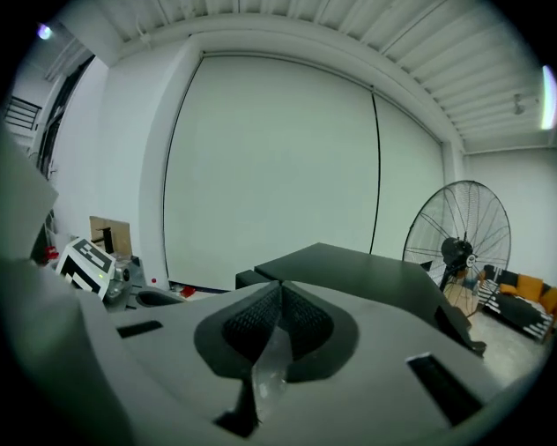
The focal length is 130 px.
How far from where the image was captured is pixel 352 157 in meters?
0.941

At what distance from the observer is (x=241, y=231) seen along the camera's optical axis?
90.6 cm

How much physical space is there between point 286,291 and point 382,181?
1382 mm

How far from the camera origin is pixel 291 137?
2.823 feet

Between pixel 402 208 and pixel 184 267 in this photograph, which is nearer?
pixel 184 267

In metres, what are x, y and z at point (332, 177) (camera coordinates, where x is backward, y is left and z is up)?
(-0.940, -0.413, 0.345)

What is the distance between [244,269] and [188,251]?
443 millimetres

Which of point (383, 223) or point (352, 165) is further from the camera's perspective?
point (383, 223)

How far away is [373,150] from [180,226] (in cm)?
171.9

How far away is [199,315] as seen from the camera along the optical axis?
0.059 metres

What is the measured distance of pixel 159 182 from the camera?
28.95 inches

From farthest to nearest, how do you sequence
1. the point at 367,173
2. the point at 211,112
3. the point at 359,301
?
the point at 367,173
the point at 211,112
the point at 359,301

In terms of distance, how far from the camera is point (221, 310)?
0.219 feet

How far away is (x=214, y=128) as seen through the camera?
77.8 centimetres

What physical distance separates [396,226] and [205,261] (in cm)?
175.9

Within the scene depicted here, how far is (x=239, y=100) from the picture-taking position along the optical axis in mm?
767

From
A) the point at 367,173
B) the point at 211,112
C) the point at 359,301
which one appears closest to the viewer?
the point at 359,301

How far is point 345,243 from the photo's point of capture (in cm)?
102.9

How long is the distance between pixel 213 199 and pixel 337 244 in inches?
39.26

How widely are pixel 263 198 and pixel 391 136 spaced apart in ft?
4.856

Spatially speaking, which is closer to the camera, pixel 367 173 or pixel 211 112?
pixel 211 112

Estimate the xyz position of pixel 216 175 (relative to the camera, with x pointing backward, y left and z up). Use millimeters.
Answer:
(-832, 425, 320)

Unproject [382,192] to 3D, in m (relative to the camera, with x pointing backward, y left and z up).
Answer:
(-1.020, -0.950, 0.273)
